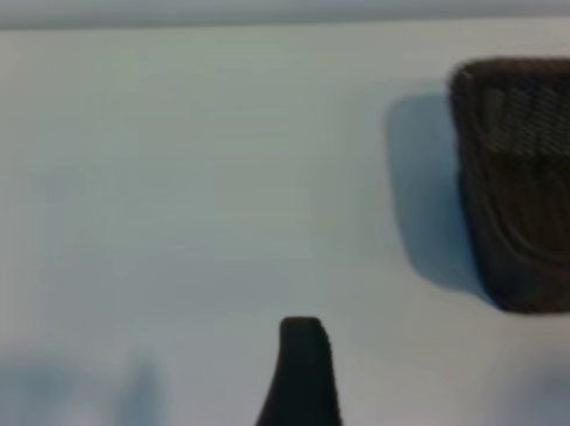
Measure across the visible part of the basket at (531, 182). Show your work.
Real size ≈ 19.8 cm
Edges: (519, 59), (519, 312)
Size in the image = 312 - 59 = 253 px
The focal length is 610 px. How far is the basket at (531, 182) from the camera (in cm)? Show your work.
Distance = focal length × real size / size in the image = 610 × 19.8 / 253 = 47.7 cm
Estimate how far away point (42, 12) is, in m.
0.625
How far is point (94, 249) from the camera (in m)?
0.468
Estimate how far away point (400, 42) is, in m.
0.615
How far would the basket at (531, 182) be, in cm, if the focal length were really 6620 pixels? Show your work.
Distance = focal length × real size / size in the image = 6620 × 19.8 / 253 = 518.1 cm
